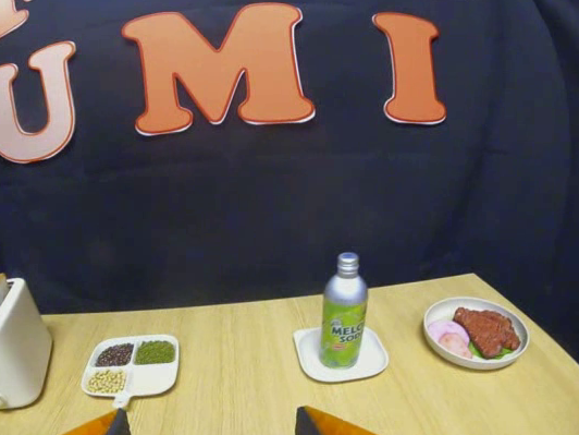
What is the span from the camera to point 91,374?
0.455 meters

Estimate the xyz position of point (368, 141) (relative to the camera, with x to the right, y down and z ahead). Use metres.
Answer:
(0.172, -0.188, 0.737)

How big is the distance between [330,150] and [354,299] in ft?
1.292

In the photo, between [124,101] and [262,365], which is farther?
[124,101]

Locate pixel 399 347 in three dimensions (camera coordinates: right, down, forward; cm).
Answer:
(19.4, 23.4, 53.9)

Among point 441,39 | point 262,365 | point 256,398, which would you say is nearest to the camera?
point 256,398

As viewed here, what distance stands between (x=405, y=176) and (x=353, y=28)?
0.383m

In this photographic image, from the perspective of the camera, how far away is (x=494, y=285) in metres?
0.894

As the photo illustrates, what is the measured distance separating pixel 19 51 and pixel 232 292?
84.7 cm

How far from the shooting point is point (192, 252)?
0.775 meters

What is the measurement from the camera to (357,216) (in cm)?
78.9

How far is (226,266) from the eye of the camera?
79.5 cm

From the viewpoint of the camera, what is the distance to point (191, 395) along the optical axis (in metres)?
0.443

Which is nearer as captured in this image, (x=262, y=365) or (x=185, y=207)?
(x=262, y=365)

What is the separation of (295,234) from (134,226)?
0.360 meters

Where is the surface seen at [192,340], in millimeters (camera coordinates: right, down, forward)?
(-171, 253, 588)

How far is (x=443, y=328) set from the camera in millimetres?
546

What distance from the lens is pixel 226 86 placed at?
2.169 feet

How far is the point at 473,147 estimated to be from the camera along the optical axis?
769mm

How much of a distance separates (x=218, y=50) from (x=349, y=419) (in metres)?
0.750

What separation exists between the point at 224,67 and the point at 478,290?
75.1 centimetres

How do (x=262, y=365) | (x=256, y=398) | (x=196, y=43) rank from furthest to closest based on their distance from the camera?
(x=196, y=43) > (x=262, y=365) > (x=256, y=398)

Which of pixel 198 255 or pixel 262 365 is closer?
pixel 262 365
